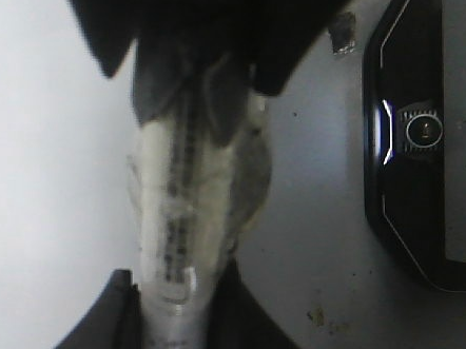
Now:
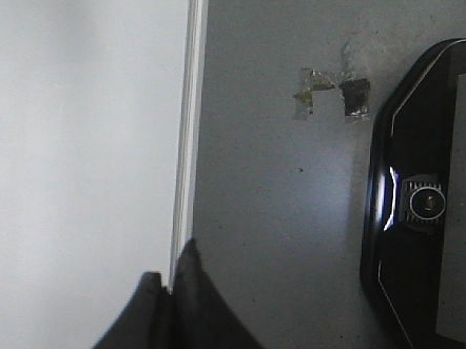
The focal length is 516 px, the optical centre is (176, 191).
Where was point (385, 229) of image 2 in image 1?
[385, 162]
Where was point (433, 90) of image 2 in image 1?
[419, 14]
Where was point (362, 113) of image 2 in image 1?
[350, 48]
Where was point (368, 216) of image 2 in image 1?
[367, 151]
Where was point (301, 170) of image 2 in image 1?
[294, 115]
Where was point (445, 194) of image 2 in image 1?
[441, 119]
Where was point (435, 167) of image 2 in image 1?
[428, 93]
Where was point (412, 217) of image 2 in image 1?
[411, 147]
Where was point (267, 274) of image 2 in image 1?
[273, 223]
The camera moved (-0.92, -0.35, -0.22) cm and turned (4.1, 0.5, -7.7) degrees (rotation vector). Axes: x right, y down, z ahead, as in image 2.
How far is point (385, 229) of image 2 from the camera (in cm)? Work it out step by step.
Same point in image 1: (385, 162)
Lens distortion: small
Corrected for the turn = (385, 162) rotated by (-4.1, -0.5, 7.7) degrees = (379, 227)
Shift in x = 379 - 385 = -6 px, too small to triangulate
Estimated depth: about 88.3 cm
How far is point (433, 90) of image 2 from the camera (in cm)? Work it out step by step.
Same point in image 1: (419, 14)
Lens distortion: small
Corrected for the turn = (419, 14) rotated by (-4.1, -0.5, 7.7) degrees = (427, 88)
Shift in x = 427 - 433 = -6 px, too small to triangulate
Estimated depth: about 81.9 cm
